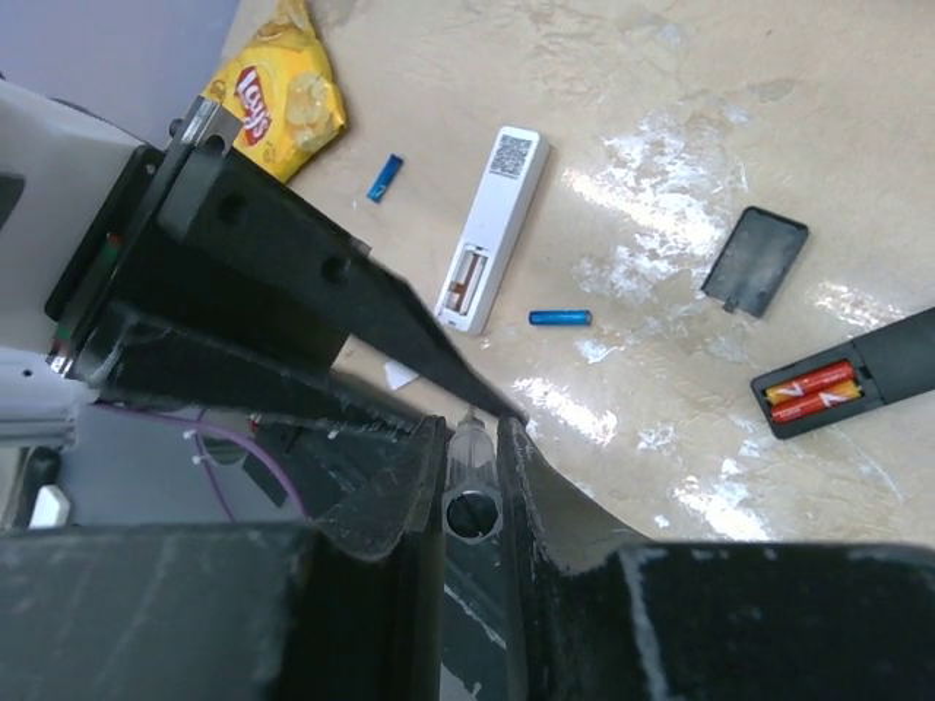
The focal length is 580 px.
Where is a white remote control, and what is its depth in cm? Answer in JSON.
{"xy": [495, 225], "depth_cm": 40.7}
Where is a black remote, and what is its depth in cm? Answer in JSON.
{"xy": [891, 358], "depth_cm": 29.0}
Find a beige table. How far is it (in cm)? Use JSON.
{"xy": [731, 119], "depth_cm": 34.9}
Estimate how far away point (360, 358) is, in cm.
49.0
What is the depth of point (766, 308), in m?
0.33
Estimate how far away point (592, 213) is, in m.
0.39
